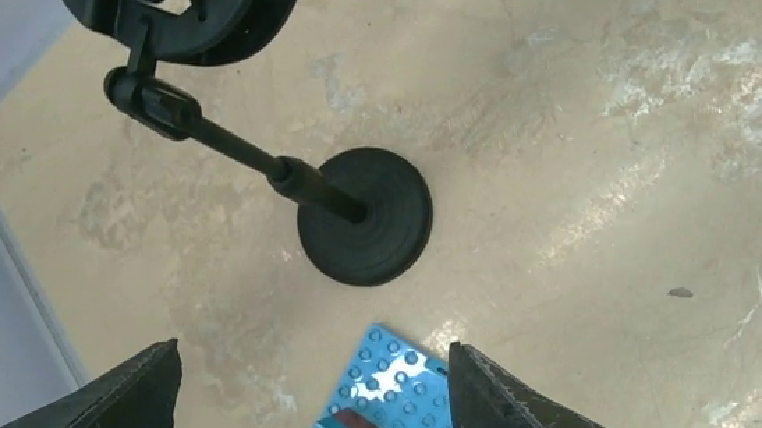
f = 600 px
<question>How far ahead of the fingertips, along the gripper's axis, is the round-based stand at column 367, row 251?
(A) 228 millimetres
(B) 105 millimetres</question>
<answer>(A) 228 millimetres</answer>
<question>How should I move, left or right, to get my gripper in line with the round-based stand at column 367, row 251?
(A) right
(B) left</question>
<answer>(A) right</answer>
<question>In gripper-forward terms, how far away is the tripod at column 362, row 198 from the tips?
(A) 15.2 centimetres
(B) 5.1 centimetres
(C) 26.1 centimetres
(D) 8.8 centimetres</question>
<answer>(C) 26.1 centimetres</answer>
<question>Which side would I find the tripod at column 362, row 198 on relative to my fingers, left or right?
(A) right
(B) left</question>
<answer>(A) right</answer>
